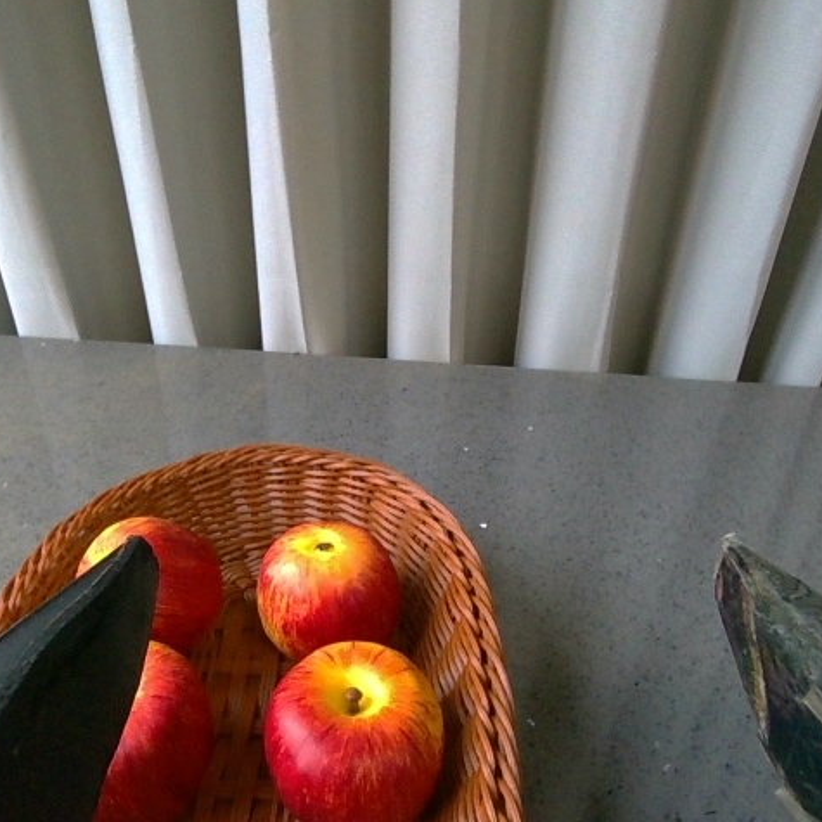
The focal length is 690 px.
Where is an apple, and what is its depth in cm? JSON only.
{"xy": [355, 736], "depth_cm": 25.1}
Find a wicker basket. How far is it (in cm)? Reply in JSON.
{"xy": [243, 494], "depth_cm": 42.7}
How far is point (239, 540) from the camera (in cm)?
43.1
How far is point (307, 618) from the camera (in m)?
0.321
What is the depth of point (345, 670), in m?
0.276
